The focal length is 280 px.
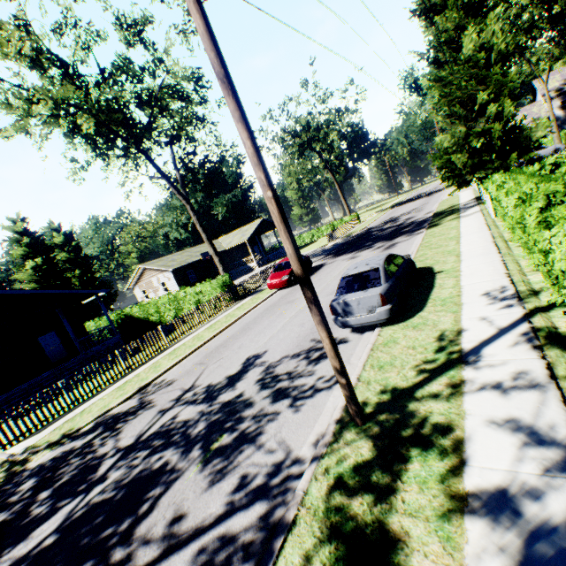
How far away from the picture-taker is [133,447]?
7.08 meters

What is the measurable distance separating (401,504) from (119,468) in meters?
6.22

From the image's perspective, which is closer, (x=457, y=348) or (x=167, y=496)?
(x=167, y=496)

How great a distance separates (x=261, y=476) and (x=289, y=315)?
8313 millimetres

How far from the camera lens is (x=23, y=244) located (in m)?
50.4

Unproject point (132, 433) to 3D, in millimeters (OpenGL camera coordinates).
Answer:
(-4175, -4175, -7836)

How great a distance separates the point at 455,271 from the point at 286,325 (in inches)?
252

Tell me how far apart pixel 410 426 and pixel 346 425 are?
105 cm

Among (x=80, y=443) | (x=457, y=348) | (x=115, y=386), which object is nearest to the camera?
(x=457, y=348)

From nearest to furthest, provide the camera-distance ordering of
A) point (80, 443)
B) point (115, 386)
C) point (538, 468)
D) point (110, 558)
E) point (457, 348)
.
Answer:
1. point (538, 468)
2. point (110, 558)
3. point (457, 348)
4. point (80, 443)
5. point (115, 386)

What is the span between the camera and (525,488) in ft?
9.84

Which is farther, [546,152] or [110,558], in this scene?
[546,152]

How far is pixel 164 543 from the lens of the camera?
13.7ft

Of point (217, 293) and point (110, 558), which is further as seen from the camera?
point (217, 293)

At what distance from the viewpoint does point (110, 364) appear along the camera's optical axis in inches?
534

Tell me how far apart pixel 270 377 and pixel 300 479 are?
3607 millimetres

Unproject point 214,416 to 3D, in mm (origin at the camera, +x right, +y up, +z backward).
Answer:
(-1697, -3318, -7008)

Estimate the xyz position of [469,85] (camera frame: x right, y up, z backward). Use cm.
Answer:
(1183, 1256, -1798)

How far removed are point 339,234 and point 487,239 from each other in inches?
1095

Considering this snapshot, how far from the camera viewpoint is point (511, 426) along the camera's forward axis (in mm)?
3705

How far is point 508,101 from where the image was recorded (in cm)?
1742

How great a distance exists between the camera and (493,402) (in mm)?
4152

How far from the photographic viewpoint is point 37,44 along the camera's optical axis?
15.5 meters
